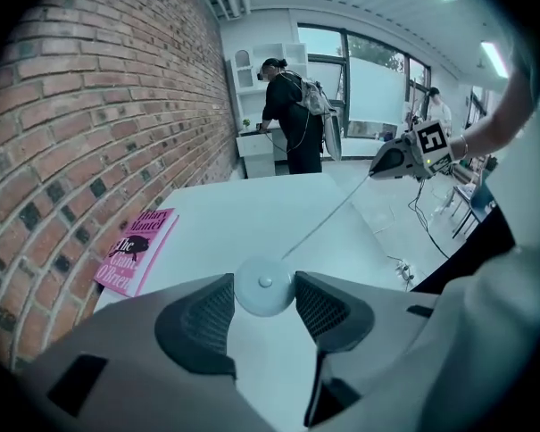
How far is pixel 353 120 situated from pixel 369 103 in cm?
53.6

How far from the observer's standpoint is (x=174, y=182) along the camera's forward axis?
519 mm

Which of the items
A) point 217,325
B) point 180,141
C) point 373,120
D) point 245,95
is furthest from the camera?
point 373,120

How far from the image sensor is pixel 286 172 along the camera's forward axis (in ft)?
7.227

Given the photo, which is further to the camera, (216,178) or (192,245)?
(216,178)

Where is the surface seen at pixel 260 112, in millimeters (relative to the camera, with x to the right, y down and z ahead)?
(-136, -1590, 1731)

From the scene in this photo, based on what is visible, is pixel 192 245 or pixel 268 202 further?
pixel 268 202

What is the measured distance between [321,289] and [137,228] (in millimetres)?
427

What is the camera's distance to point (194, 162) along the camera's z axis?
693 millimetres

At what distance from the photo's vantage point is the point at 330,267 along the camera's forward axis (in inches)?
8.15

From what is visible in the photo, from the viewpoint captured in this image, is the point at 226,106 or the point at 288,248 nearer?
the point at 288,248

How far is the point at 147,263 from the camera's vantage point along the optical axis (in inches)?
8.39

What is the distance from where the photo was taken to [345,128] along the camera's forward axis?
2243 millimetres

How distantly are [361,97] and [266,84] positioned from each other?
1.952 metres

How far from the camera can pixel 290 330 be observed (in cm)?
14.7

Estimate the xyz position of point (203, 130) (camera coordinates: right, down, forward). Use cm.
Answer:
(-47.5, -61.7, 80.6)

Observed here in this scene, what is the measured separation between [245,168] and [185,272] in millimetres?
2030

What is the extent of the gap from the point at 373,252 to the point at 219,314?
264 mm

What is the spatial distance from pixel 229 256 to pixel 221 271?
0.032 metres

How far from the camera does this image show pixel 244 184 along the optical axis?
438 millimetres

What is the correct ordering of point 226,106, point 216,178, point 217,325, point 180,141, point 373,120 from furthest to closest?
point 373,120
point 226,106
point 216,178
point 180,141
point 217,325

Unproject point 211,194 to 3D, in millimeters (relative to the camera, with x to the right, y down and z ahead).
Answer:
(-192, -71, 412)

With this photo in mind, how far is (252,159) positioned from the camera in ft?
5.568
